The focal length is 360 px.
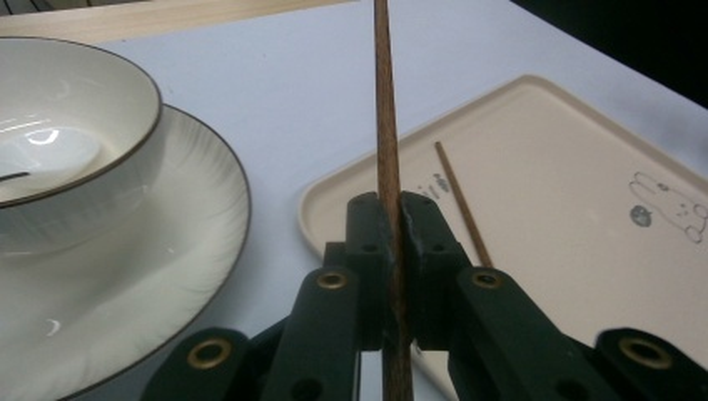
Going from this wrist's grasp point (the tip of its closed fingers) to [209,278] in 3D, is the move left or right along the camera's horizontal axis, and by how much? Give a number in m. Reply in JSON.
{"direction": "left", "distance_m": 0.082}

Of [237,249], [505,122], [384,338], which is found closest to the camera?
[384,338]

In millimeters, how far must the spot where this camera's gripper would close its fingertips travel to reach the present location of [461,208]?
176

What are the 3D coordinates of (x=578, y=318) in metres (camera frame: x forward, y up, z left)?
(0.236, -0.078, -0.149)

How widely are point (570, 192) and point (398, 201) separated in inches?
10.84

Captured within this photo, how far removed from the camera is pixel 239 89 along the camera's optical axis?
30.0 centimetres

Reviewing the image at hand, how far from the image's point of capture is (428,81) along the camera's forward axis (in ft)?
1.266

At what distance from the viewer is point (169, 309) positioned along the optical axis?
0.560ft

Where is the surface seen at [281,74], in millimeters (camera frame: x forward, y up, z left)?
(328, 114, 65)

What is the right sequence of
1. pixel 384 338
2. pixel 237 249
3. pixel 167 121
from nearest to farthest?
pixel 384 338
pixel 237 249
pixel 167 121

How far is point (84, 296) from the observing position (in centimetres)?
17.1

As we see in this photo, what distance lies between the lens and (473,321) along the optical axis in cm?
6.3

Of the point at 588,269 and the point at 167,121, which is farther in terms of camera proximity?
the point at 588,269

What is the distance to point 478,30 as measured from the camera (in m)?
0.510

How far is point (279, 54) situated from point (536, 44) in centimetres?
39.9

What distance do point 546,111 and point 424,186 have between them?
22.4 centimetres

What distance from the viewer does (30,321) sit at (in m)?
0.160

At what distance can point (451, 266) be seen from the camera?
7.6cm

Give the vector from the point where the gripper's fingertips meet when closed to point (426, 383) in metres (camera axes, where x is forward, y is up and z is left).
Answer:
(0.077, -0.090, -0.028)

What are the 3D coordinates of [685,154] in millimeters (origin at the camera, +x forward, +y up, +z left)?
(422, 53, -392)

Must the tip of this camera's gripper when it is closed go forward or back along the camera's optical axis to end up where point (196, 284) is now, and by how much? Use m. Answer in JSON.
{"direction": "forward", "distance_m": 0.068}

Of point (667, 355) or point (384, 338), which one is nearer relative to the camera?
point (667, 355)

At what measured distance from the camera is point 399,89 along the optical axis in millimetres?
361

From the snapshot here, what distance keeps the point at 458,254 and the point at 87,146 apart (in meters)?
0.206

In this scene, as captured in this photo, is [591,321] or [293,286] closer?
[293,286]

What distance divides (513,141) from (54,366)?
366 mm

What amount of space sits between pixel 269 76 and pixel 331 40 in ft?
0.336
